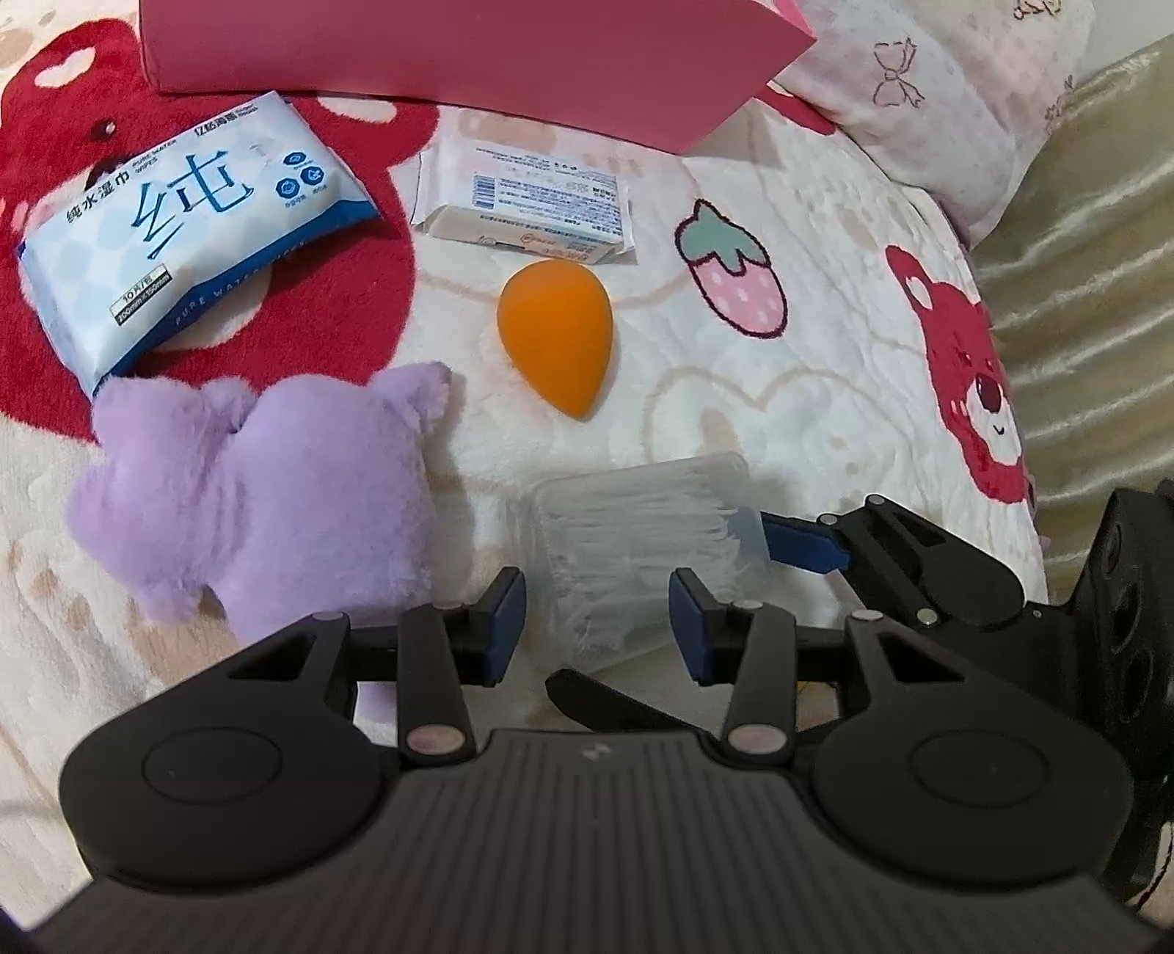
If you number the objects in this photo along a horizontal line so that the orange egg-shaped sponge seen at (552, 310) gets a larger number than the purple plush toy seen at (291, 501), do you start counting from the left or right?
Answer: Left
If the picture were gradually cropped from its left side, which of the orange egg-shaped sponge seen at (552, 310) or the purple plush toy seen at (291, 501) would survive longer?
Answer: The orange egg-shaped sponge
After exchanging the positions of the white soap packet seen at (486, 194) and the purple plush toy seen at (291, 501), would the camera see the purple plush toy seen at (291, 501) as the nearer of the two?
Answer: No
